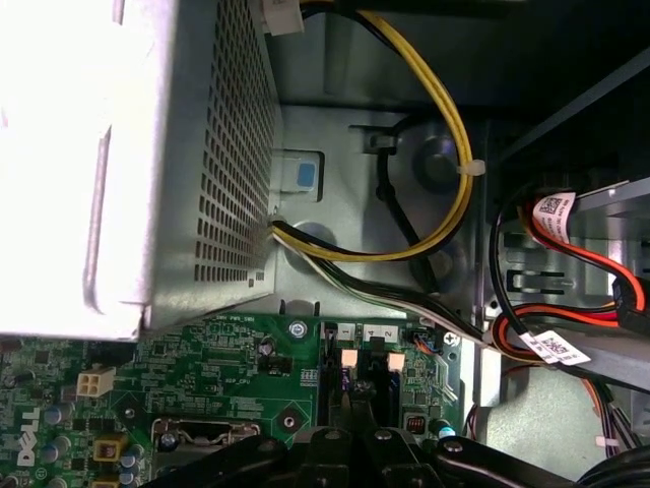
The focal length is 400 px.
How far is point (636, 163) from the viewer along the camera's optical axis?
0.12 metres

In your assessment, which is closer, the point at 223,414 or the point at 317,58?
the point at 317,58

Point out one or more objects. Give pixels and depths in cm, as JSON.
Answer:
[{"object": "perforated metal box", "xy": [152, 154], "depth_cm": 5.4}]

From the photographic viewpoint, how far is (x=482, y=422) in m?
0.20

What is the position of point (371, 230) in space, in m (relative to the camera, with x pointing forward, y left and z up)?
(0.206, -0.024, 0.010)

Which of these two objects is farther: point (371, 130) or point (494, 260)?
point (371, 130)

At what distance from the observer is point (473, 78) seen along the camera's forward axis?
0.17 metres

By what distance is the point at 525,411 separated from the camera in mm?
207

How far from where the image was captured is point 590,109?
135 mm

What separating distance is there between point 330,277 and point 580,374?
0.10 m

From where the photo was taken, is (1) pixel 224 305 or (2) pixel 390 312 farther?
(2) pixel 390 312

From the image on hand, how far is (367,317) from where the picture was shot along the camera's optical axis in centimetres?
19.8

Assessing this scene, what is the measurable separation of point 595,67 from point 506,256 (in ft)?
0.29

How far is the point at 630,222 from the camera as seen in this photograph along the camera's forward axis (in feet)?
0.50

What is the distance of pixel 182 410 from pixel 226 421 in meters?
0.02

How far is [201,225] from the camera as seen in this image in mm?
74

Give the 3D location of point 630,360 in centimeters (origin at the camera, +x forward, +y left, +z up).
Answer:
(10.3, -8.0, -2.9)

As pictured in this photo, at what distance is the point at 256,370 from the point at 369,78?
14.3 cm
